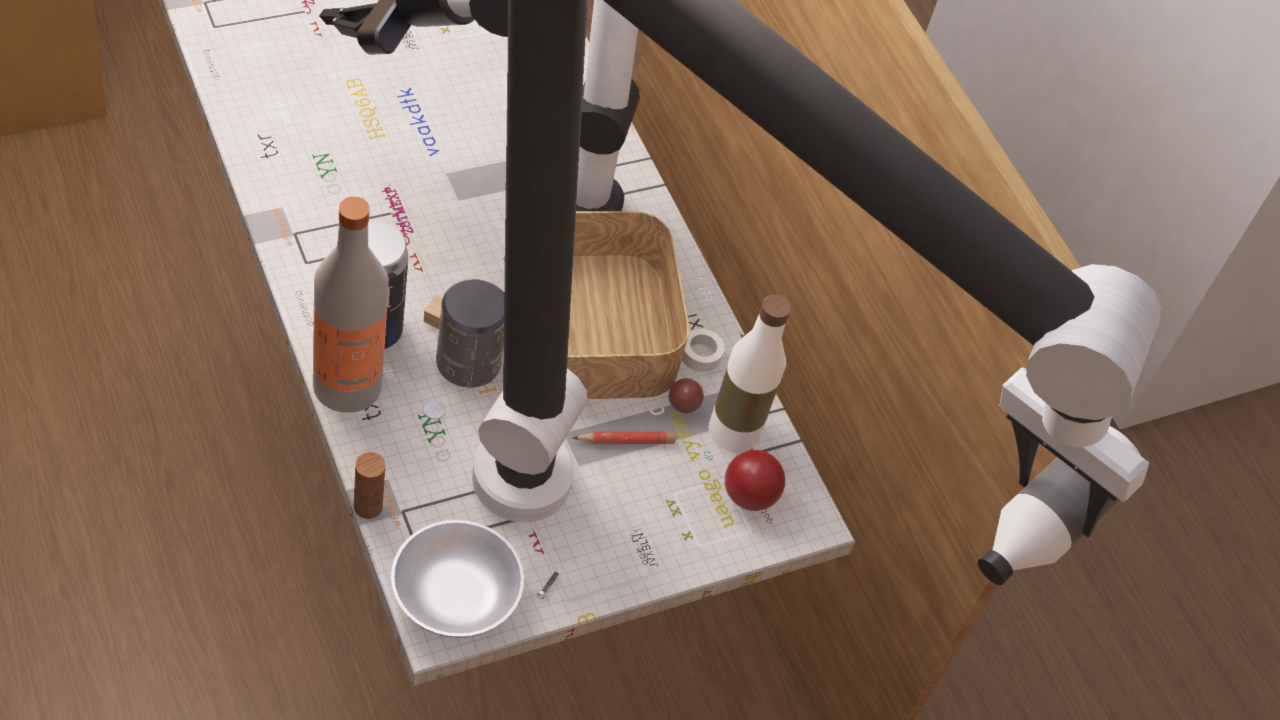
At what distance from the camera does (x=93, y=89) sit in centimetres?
332.6

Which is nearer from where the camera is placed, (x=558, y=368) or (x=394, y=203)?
(x=558, y=368)

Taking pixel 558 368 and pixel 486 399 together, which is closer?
pixel 558 368

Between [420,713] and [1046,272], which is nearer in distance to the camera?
[1046,272]

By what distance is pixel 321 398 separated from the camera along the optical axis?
80.67 inches

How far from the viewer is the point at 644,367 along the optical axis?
2076 mm

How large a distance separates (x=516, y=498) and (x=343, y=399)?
8.82 inches

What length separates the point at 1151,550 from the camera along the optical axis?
3.173 metres

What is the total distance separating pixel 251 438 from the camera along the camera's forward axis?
9.974 ft

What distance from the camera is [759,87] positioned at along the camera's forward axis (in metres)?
1.411

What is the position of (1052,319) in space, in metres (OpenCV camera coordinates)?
(0.315, -0.031, 1.428)

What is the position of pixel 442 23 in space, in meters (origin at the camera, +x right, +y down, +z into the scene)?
(-0.209, -0.356, 1.978)

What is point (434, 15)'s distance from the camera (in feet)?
6.452

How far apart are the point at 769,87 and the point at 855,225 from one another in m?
1.003

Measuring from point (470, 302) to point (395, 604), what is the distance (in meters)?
0.338

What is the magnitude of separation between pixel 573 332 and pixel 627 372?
0.370 feet

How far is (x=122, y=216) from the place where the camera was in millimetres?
3268
